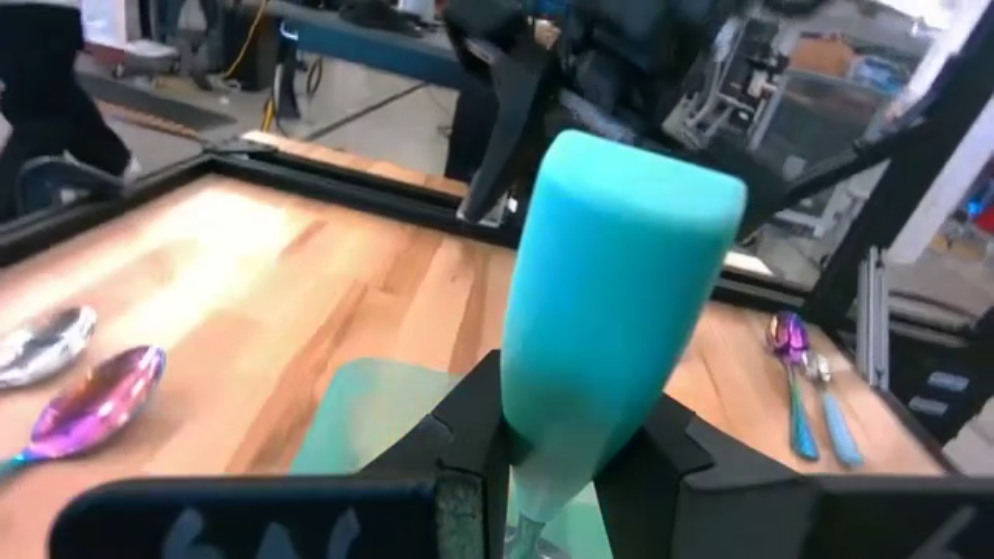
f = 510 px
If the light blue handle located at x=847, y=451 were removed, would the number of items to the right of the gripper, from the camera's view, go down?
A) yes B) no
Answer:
A)
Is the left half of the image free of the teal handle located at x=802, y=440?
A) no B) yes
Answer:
B)
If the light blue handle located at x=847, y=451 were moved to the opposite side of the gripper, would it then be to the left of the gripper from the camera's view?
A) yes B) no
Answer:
A)
